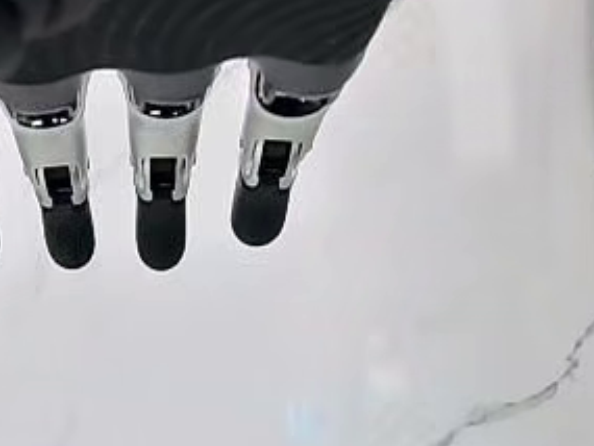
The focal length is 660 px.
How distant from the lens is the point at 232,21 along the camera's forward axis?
0.099m

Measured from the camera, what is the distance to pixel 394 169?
654 millimetres

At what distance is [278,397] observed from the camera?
1.929 ft

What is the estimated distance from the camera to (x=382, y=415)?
59.2 centimetres

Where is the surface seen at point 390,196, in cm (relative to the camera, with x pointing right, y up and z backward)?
(8.1, 2.1, -64.7)

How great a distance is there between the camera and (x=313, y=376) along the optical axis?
0.595 m

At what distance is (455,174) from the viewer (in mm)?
656

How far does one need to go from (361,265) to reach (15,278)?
0.326 meters

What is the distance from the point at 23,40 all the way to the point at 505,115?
0.631 m

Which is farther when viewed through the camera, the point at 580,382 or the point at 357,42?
the point at 580,382

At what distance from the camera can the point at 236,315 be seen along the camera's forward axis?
1.972 ft

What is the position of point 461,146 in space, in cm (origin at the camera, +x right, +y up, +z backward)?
(14.0, 6.3, -66.1)

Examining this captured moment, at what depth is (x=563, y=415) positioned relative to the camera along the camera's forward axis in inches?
23.96

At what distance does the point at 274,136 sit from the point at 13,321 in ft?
1.688

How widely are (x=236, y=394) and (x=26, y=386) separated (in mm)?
205

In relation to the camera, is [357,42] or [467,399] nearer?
[357,42]

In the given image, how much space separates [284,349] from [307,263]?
8.1 cm

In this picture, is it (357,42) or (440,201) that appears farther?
(440,201)

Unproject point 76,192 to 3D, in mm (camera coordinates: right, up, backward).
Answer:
(-63, 10, -184)

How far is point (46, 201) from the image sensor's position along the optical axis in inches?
7.22

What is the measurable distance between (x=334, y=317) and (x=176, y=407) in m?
0.165
